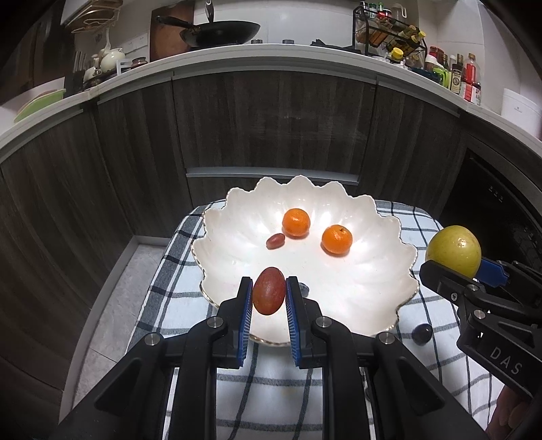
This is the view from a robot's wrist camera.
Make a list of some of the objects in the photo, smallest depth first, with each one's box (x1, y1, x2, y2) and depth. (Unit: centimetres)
dark blueberry: [412, 324, 433, 345], 18.3 cm
white scalloped bowl: [192, 176, 419, 346], 25.2 cm

